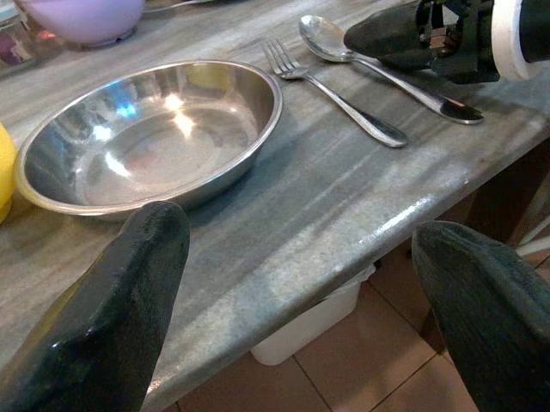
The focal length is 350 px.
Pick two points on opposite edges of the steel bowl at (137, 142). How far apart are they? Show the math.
Physical size ≈ 15.0 cm
Opposite edges: (17, 161), (278, 120)
Apparent size = √((278 - 17)² + (161 - 120)²) = 264 px
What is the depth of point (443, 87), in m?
0.24
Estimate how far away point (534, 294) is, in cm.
6.2
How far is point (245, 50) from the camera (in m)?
0.34
